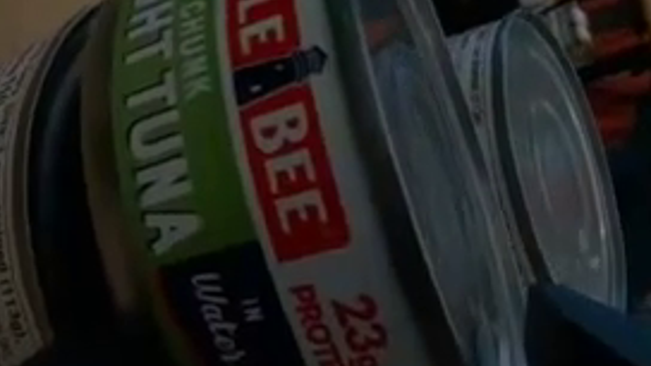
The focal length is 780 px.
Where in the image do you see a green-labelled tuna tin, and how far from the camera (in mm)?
(274, 206), 86 mm

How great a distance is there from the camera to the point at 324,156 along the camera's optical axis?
0.277ft

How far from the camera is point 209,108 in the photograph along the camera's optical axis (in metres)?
0.088

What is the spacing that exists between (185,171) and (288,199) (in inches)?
0.51

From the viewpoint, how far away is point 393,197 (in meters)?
0.084

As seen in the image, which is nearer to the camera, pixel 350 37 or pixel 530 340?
pixel 350 37

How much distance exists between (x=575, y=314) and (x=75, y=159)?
0.067m

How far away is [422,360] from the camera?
8.8 cm

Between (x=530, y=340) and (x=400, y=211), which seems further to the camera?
(x=530, y=340)

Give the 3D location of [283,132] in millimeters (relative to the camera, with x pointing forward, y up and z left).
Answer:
(85, 6, 5)

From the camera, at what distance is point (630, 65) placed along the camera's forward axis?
2.568 m

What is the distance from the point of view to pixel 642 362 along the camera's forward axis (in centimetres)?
8.3

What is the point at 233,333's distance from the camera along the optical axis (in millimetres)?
90

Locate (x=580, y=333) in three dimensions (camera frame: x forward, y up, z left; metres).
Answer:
(0.092, -0.018, -0.029)

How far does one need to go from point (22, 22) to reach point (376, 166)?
92 millimetres

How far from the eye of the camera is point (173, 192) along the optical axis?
0.294ft

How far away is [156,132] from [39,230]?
2.4 cm
